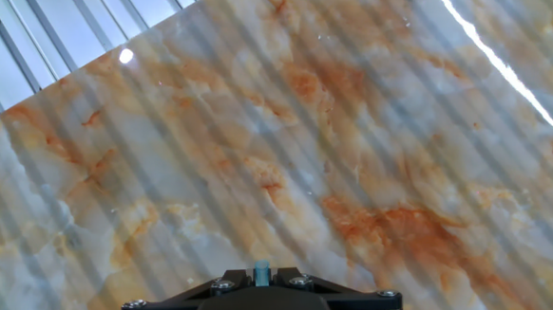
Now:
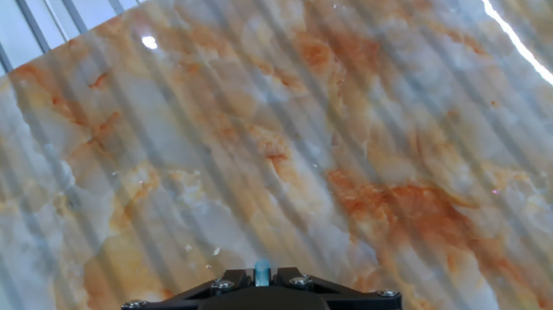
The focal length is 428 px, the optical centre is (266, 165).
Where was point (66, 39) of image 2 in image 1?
[56, 78]
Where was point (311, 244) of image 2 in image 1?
[309, 270]
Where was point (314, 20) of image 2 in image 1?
[301, 51]
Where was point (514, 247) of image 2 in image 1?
[502, 263]
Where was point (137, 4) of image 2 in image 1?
[126, 40]
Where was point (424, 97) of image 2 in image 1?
[409, 121]
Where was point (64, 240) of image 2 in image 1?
[65, 280]
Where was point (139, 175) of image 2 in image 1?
[138, 211]
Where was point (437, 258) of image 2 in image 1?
[431, 277]
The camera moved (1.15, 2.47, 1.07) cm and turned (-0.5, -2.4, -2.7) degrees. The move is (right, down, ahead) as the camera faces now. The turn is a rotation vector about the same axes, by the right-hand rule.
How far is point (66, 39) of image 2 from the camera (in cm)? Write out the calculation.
Match in image 1: (56, 78)
Lens distortion: small
Without the rotation = (56, 78) rotated by (0.5, 2.4, 2.7) degrees = (82, 67)
Disparity in y = 67 − 39 = 28 px
Pixels from centre = 67 − 165 = -98 px
Depth = (focal length × move down − pixels from centre × move ahead) ÷ disparity = (428 × 2.47 − (-98) × 1.07) ÷ 28 = (1057.16 − (-104.86)) ÷ 28 = 1162.02 ÷ 28 = 41.5 cm
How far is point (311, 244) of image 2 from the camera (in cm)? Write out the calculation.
Match in image 1: (309, 270)
Lens distortion: small
Without the rotation = (309, 270) rotated by (0.5, 2.4, 2.7) degrees = (322, 269)
Disparity in y = 269 − 244 = 25 px
Pixels from centre = 269 − 165 = 104 px
Depth = (focal length × move down − pixels from centre × move ahead) ÷ disparity = (428 × 2.47 − 104 × 1.07) ÷ 25 = (1057.16 − 111.28) ÷ 25 = 945.88 ÷ 25 = 37.8 cm
